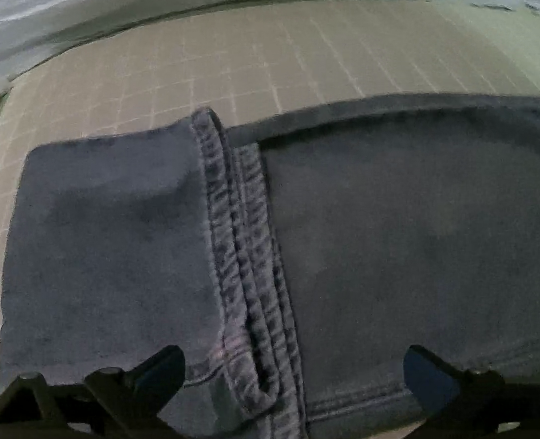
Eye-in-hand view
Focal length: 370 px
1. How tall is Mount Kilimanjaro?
About 5,895 metres
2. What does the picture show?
A dark grey-blue denim garment lies partly folded on a beige surface with a pale grid, with two dark gripper fingers at the bottom edge.
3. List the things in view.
Folded denim garment, gridded beige surface, pale fabric, gripper fingers
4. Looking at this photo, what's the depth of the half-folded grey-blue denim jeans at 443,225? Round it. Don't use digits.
nine inches
